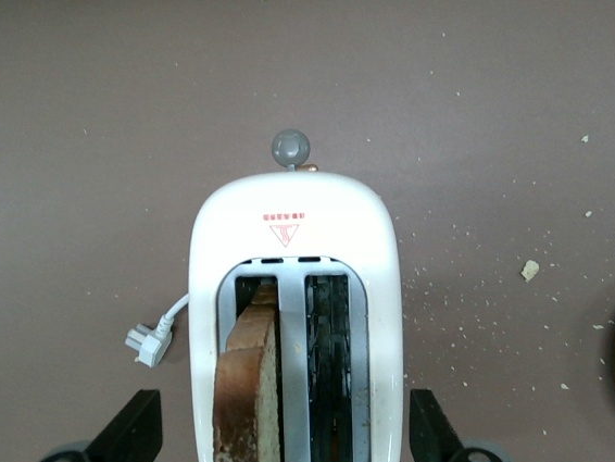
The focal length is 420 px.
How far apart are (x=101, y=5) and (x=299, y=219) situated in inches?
13.22

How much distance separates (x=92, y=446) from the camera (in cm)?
11.6

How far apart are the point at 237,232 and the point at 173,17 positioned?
278 millimetres

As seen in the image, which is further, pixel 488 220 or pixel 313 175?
pixel 488 220

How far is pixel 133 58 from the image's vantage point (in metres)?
0.413

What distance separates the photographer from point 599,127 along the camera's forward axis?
1.263 ft

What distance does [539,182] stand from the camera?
15.35 inches

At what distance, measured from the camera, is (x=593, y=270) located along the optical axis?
0.388 metres

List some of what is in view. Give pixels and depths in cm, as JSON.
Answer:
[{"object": "toaster", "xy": [293, 300], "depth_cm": 25.0}]

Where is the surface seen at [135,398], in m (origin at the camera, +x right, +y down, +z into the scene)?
(-0.058, 0.056, 0.140)

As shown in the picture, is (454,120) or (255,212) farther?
(454,120)

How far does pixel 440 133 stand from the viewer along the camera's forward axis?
39.5 cm

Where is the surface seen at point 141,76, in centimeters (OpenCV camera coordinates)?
(-16.1, -15.0, 41.3)

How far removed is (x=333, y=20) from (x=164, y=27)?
0.534 ft

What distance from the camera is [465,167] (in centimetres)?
39.4

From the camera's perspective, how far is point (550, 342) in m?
0.392

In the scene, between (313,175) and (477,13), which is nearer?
(313,175)

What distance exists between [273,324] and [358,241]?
0.069m
